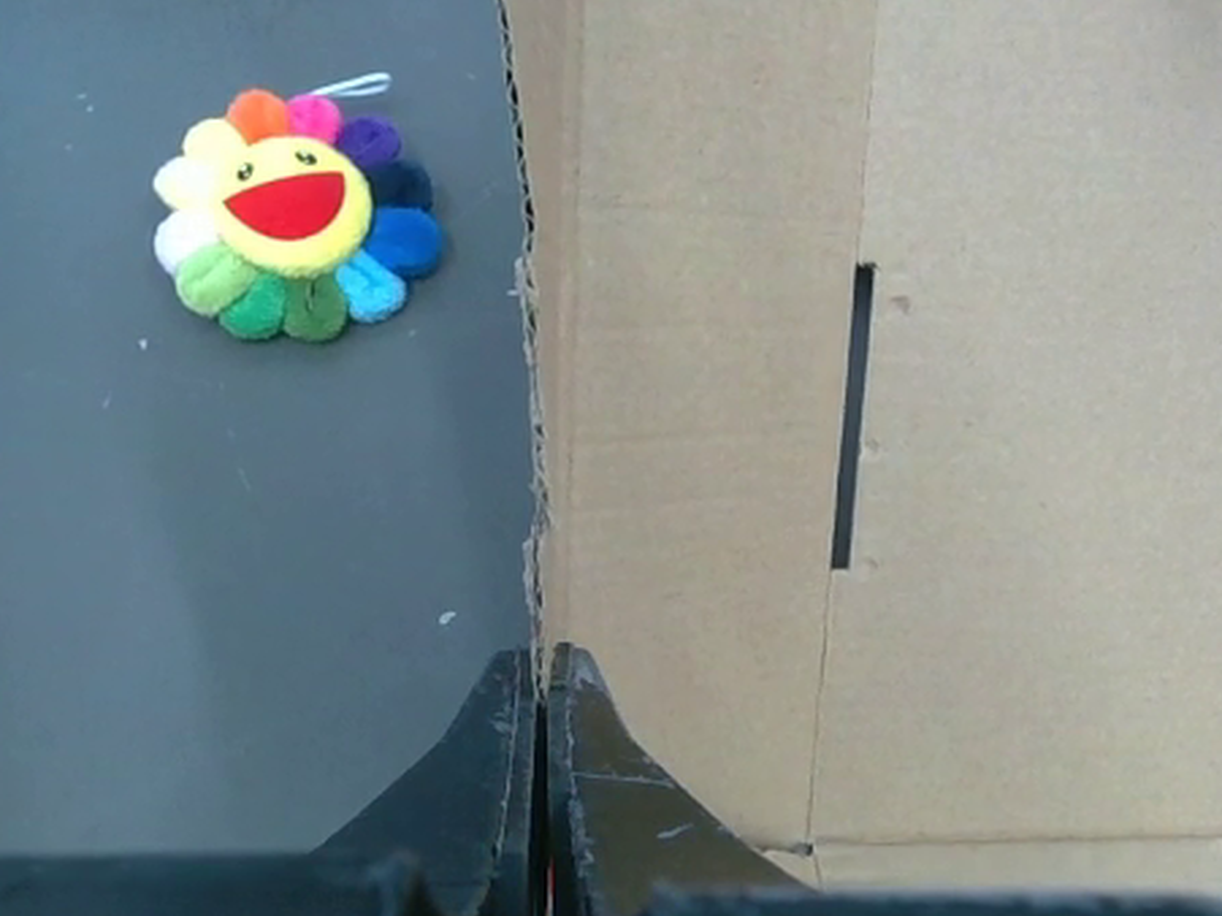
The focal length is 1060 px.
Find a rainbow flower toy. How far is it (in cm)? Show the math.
Location: (302, 229)
Edges: (161, 225), (431, 203)
Size in the image = sqrt((431 - 161)^2 + (225 - 203)^2) = 271 px
True size ≈ 6.8 cm
Distance = focal length * true size / size in the image = 1060 * 6.8 / 271 = 26.6 cm
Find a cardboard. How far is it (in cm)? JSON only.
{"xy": [1085, 117], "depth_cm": 19.2}
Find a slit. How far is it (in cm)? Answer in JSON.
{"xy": [862, 275], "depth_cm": 19.5}
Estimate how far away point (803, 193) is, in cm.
19.0
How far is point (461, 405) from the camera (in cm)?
26.4
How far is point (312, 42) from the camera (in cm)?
31.3
